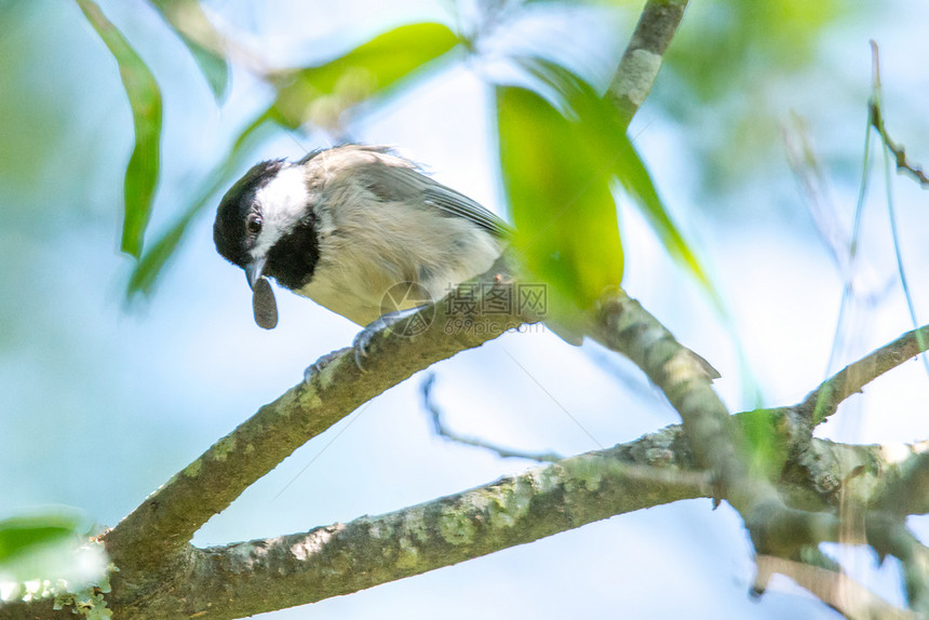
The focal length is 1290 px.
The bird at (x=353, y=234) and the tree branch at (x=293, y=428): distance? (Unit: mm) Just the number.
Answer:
78
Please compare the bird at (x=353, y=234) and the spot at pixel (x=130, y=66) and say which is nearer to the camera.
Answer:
spot at pixel (x=130, y=66)
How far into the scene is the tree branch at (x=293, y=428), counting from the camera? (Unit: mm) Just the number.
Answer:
237
